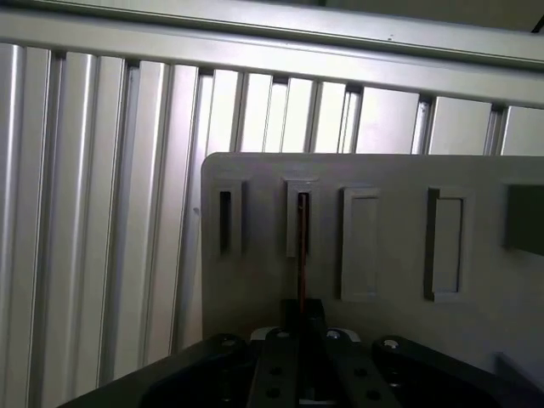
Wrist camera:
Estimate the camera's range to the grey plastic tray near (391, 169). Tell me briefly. 6.8 inches from the camera.
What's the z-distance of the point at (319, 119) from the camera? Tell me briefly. Depth: 7.1 inches.
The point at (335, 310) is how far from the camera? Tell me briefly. Somewhere near 7.0 inches.
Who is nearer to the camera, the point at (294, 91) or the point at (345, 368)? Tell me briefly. The point at (345, 368), by the look of it.
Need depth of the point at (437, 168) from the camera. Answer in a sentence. I'd say 6.8 inches.
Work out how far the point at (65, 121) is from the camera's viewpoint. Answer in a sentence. The point at (65, 121) sits about 7.1 inches away.
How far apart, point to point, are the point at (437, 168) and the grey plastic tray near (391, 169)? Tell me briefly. Around 1.0 inches, point to point.
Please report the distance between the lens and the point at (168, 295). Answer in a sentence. That's 7.4 inches.
